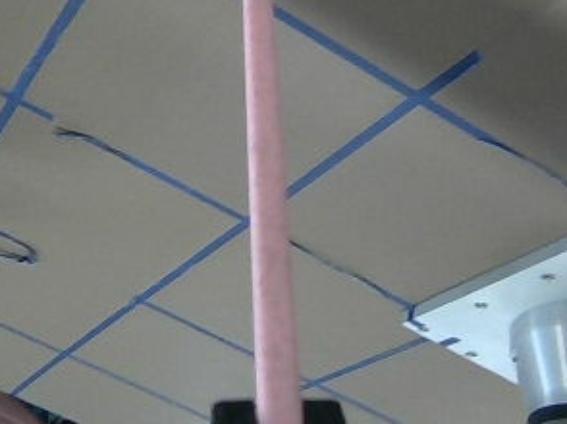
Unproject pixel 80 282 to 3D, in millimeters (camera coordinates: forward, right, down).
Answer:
(991, -226, 78)

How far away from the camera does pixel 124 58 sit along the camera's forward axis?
0.66m

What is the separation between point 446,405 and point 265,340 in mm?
956

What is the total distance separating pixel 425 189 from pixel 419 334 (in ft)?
0.76

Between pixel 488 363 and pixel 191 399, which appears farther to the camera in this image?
pixel 191 399

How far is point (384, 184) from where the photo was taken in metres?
0.73

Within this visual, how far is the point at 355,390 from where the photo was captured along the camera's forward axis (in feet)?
3.56

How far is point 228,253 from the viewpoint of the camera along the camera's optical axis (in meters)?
0.87

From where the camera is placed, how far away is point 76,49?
25.97 inches

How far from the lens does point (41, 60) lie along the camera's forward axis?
679mm

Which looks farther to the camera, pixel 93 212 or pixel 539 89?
pixel 93 212

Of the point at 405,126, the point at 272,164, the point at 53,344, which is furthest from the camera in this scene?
the point at 53,344

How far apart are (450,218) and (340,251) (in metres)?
0.12

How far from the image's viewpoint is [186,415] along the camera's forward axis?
49.97 inches

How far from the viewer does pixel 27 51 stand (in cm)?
67.2

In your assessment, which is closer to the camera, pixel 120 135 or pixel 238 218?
pixel 120 135

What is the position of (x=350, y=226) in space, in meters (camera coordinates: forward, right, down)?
(0.793, 0.058, 0.012)

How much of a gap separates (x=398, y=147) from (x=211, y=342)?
45.2 centimetres

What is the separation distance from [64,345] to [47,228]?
303 mm

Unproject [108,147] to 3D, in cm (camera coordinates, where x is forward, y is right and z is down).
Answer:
(76.0, -15.0, -5.5)

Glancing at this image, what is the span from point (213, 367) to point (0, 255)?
300 mm

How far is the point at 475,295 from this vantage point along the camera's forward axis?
2.703 ft

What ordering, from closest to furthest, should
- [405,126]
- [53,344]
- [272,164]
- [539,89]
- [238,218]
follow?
[272,164] < [539,89] < [405,126] < [238,218] < [53,344]
